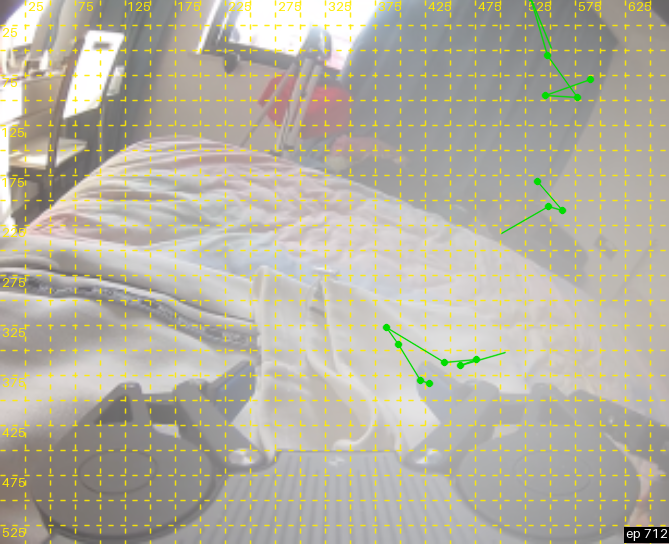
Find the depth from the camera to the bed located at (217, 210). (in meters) 0.41 metres.
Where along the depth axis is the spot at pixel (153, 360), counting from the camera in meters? 0.17 metres.
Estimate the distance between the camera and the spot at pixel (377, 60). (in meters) 1.25 metres.
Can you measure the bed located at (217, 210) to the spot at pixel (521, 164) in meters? 2.01 metres.
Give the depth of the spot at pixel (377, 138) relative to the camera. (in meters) 1.50 metres.
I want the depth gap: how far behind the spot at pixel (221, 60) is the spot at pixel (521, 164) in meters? 0.44 metres.
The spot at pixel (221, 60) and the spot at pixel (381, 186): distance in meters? 1.15 metres.
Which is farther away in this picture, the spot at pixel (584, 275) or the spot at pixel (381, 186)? The spot at pixel (584, 275).
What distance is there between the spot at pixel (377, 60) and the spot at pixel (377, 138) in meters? 0.44 metres.
